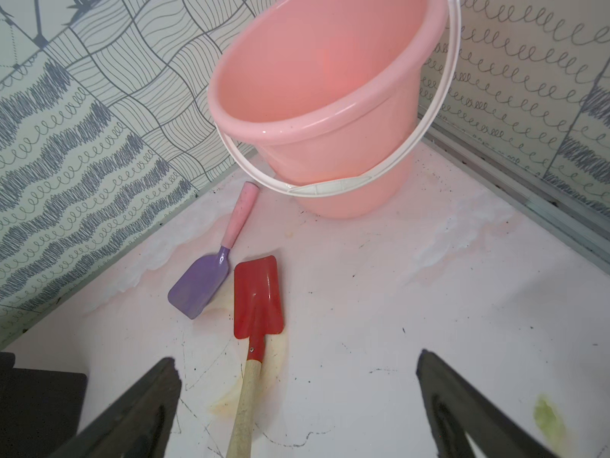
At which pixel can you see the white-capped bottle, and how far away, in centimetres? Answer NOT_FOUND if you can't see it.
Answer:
NOT_FOUND
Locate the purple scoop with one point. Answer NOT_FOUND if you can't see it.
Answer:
(201, 285)
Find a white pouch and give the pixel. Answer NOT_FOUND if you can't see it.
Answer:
NOT_FOUND
